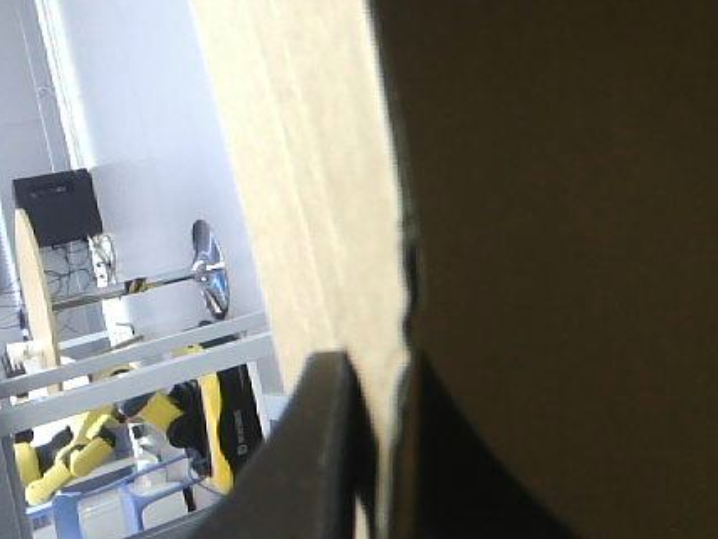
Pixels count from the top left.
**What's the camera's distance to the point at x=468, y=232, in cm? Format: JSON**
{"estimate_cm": 15.0}

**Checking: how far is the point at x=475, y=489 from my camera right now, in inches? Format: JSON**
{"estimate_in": 3.3}

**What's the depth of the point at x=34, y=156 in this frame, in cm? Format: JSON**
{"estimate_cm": 441.2}

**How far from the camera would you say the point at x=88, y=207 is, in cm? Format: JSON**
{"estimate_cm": 437.6}

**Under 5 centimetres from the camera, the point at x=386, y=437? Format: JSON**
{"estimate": false}

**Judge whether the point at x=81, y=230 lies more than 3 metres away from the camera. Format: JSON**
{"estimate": true}

